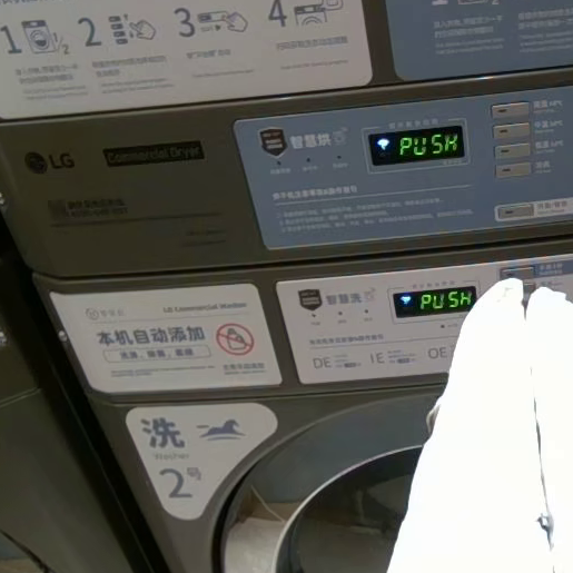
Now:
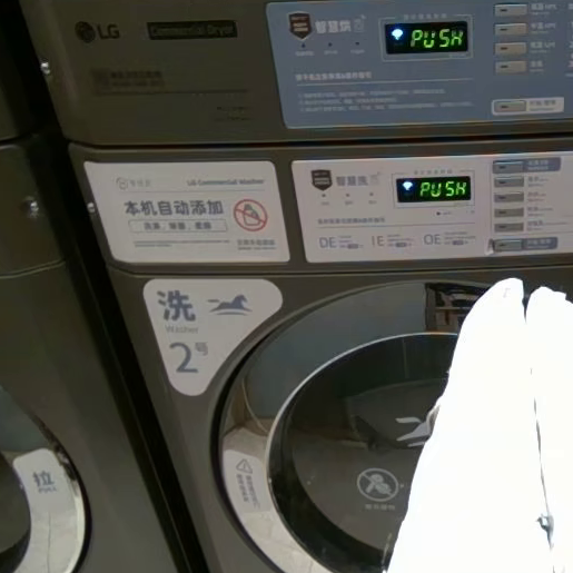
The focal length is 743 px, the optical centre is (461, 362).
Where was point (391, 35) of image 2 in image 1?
[376, 145]
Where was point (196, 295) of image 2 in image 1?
[183, 421]
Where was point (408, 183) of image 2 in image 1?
[407, 297]
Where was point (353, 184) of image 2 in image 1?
[345, 302]
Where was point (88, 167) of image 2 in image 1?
[54, 298]
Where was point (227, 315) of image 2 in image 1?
[219, 440]
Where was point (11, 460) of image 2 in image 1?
out of view
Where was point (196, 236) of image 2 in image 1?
[178, 363]
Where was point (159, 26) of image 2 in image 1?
[117, 152]
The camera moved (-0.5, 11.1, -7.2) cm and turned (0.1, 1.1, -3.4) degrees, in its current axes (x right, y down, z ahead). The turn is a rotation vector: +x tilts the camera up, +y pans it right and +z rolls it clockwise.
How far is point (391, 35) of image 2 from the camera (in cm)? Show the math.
Same point in image 1: (376, 145)
Lens distortion: small
Corrected for the turn = (376, 145) rotated by (-0.1, -1.1, 3.4) degrees = (375, 141)
Parallax in y = 141 - 35 = 106 px
Pixels from centre = 141 - 362 = -221 px
Depth = (focal length * move down - pixels from centre * move ahead) / parallax = (743 * 11.1 - (-221) * (-7.2)) / 106 = (8247.3 - 1591.2) / 106 = 6656.1 / 106 = 62.8 cm
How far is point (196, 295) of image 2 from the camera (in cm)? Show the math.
Same point in image 1: (183, 421)
Lens distortion: small
Corrected for the turn = (183, 421) rotated by (-0.1, -1.1, 3.4) degrees = (164, 406)
Parallax in y = 406 - 295 = 111 px
Pixels from centre = 406 - 362 = 44 px
Depth = (focal length * move down - pixels from centre * move ahead) / parallax = (743 * 11.1 - 44 * (-7.2)) / 111 = (8247.3 - (-316.8)) / 111 = 8564.1 / 111 = 77.2 cm
